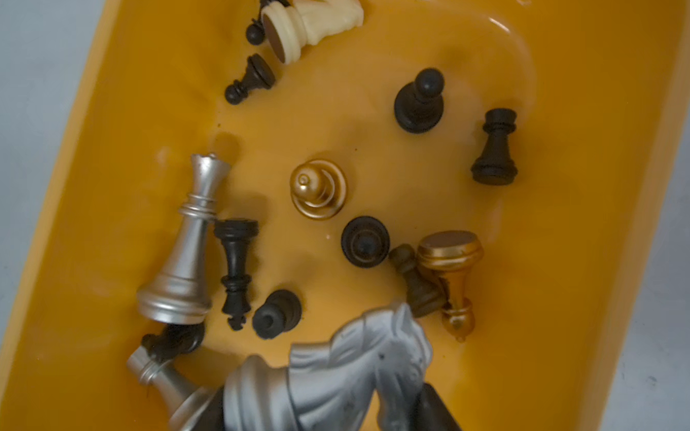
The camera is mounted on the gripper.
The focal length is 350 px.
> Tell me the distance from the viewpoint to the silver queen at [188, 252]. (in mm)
143 millimeters.
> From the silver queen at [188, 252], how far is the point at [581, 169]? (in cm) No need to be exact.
15 centimeters.
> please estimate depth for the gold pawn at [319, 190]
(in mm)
143 millimeters.
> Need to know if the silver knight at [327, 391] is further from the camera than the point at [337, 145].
No.
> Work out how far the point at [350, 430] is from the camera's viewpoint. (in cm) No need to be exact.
8 centimeters.
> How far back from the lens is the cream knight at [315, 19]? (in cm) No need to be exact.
15 centimeters.
